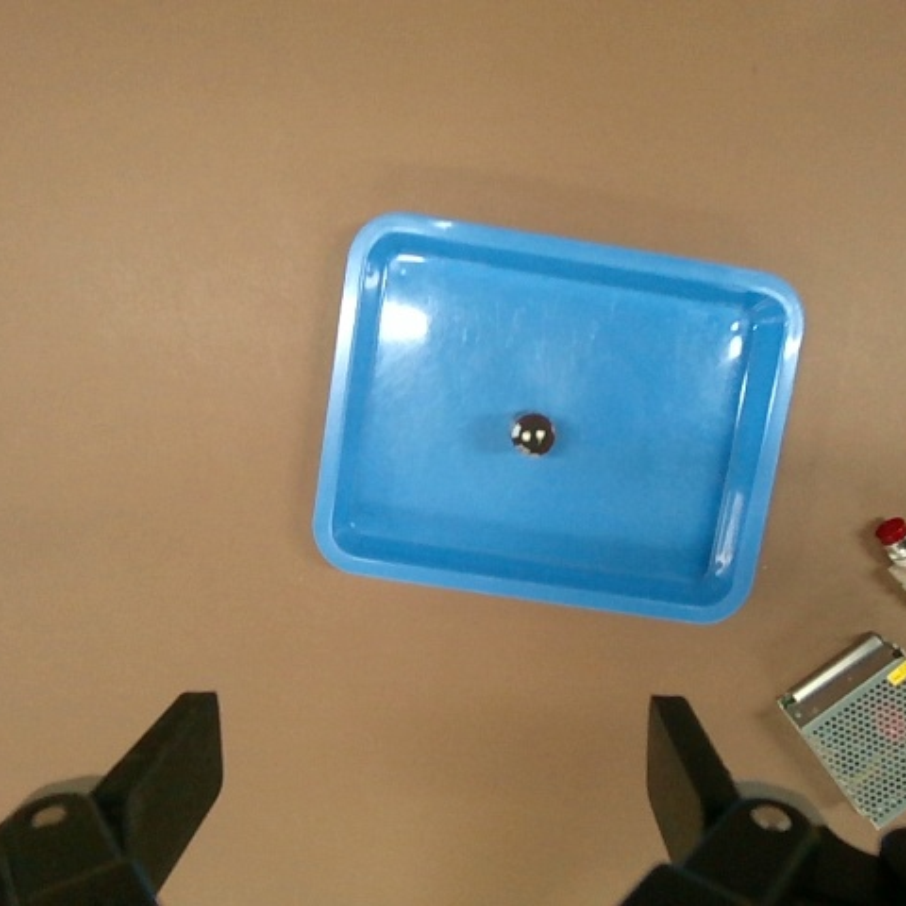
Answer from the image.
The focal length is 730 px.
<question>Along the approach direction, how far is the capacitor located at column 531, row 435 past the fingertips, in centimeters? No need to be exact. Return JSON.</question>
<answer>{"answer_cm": 36}</answer>
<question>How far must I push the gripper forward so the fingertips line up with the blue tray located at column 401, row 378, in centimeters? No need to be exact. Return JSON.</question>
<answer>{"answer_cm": 40}</answer>
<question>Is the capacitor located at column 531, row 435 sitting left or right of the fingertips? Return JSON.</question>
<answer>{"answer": "right"}</answer>
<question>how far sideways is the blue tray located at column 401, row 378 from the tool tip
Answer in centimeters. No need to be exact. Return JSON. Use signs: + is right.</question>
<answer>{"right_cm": -5}</answer>
